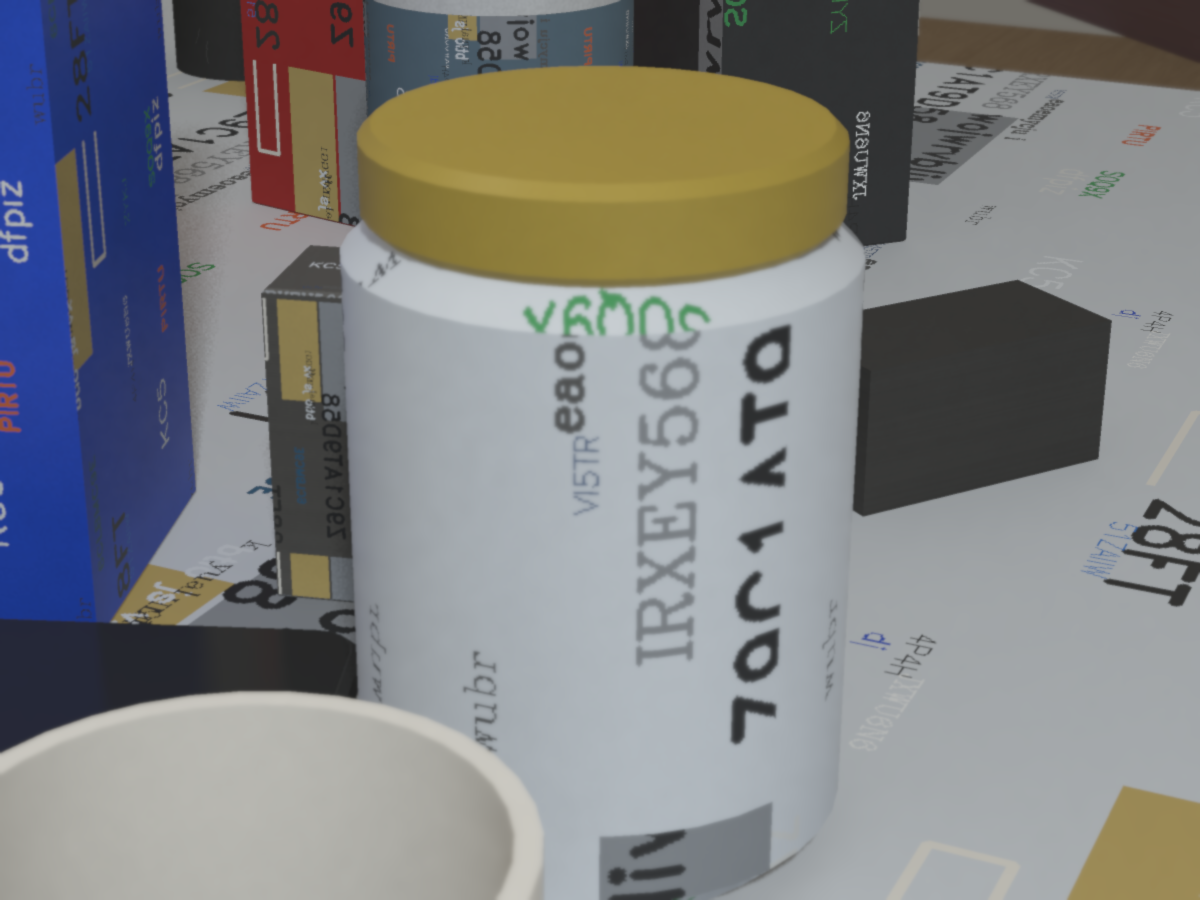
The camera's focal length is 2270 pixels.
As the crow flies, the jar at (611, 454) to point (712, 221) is 35 mm.
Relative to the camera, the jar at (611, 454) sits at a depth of 318 mm.
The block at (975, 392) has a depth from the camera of 499 mm.
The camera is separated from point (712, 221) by 312 mm.
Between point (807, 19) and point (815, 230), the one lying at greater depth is point (807, 19).
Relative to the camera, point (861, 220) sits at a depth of 670 mm.
